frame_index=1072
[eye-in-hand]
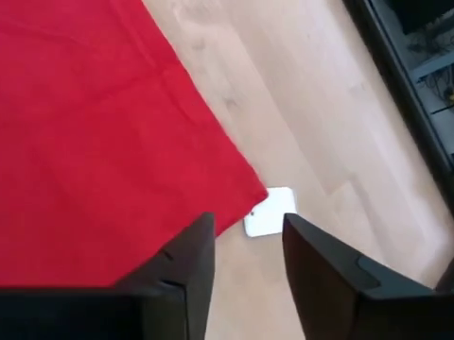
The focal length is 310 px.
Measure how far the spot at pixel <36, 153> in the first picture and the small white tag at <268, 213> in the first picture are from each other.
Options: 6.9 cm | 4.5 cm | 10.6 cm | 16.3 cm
16.3 cm
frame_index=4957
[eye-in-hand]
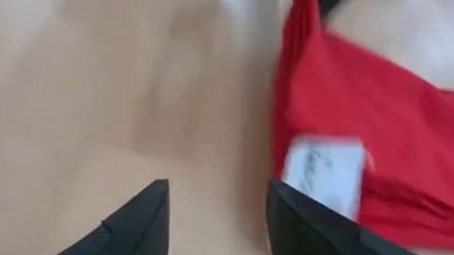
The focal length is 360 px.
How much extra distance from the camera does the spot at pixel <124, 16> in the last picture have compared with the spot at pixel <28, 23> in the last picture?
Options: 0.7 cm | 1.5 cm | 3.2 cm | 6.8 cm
3.2 cm
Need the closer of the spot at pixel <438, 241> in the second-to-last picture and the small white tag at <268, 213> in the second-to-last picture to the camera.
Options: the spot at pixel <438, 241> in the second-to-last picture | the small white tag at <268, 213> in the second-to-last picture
the small white tag at <268, 213> in the second-to-last picture
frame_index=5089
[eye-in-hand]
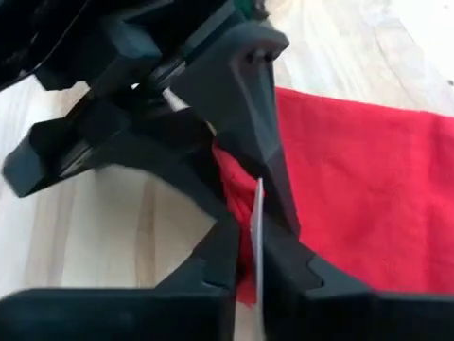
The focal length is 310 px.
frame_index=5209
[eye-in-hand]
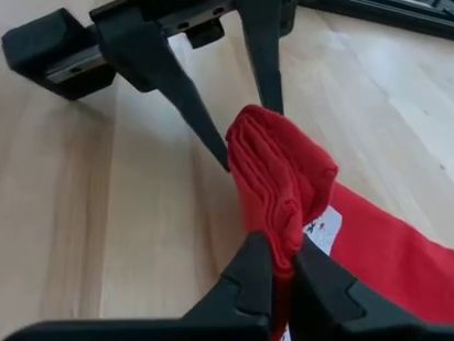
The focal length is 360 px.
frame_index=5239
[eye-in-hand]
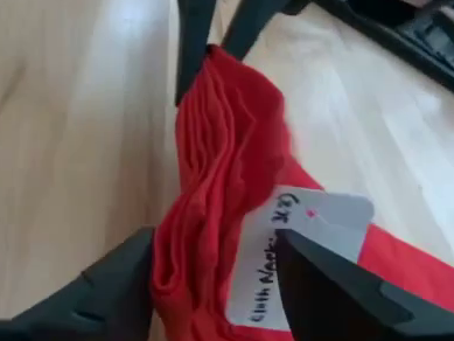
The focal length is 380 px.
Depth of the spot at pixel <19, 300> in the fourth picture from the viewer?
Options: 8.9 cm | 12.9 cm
12.9 cm
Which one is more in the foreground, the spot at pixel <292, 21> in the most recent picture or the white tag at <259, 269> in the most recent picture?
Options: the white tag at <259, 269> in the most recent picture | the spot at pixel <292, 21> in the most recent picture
the white tag at <259, 269> in the most recent picture
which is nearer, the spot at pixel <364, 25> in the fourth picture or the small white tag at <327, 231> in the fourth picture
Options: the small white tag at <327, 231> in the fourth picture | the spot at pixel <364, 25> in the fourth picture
the small white tag at <327, 231> in the fourth picture
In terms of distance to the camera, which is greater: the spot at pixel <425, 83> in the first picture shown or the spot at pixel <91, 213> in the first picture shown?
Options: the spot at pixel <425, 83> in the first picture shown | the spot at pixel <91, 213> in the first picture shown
the spot at pixel <425, 83> in the first picture shown
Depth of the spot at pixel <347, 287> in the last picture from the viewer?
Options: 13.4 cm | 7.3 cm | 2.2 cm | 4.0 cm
7.3 cm
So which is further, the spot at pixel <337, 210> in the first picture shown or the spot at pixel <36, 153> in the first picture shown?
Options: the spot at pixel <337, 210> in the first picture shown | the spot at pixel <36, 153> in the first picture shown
the spot at pixel <337, 210> in the first picture shown
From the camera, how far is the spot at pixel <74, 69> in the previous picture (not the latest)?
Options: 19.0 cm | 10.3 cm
19.0 cm
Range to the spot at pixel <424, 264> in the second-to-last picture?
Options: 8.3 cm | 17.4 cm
17.4 cm
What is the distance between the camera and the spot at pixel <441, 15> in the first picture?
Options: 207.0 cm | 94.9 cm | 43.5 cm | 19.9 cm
207.0 cm
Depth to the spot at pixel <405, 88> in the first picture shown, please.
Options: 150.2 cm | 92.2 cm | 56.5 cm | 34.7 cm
34.7 cm
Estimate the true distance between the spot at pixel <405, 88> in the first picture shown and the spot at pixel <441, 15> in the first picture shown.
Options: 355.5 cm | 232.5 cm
232.5 cm
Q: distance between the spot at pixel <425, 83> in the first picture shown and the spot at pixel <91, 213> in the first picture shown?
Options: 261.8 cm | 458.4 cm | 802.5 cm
261.8 cm
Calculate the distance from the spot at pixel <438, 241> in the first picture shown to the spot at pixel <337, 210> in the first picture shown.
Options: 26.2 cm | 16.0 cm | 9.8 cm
16.0 cm
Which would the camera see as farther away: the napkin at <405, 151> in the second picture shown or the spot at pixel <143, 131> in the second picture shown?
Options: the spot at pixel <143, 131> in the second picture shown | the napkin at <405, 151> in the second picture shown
the napkin at <405, 151> in the second picture shown
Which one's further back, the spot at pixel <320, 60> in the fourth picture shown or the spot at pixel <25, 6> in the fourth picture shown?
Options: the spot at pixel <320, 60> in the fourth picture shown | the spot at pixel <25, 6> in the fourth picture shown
the spot at pixel <320, 60> in the fourth picture shown
